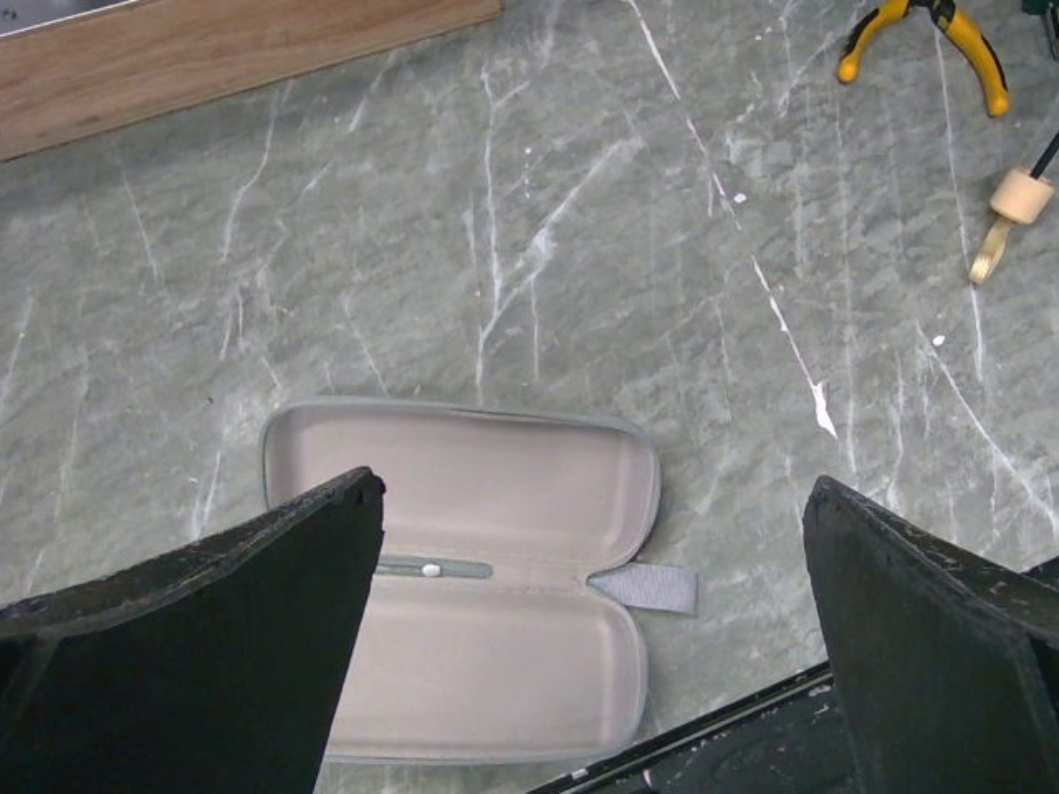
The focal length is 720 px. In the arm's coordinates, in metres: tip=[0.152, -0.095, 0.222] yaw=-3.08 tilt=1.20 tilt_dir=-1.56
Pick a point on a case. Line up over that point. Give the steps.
Case: at (495, 674)
Where the gripper would land: (554, 567)
Error right in the picture ≈ -0.026 m
Error up in the picture ≈ -0.049 m
Picture right, in the arm's axes = (cos(yaw), sin(yaw)) = (cos(-3.08), sin(-3.08)) = (-0.998, -0.062)
Picture up, in the arm's axes = (-sin(yaw), cos(yaw)) = (0.062, -0.998)
Move = error right × picture right + error up × picture up = -0.026 × (-0.998, -0.062) + (-0.049) × (0.062, -0.998) = (0.023, 0.051) m
Target = tip + move = (0.152, -0.095) + (0.023, 0.051) = (0.175, -0.044) m
Distance to move = √(0.023² + 0.051²) = 0.056 m
Lined up already (within 0.02 m)? 0.056 ≥ 0.02, so no
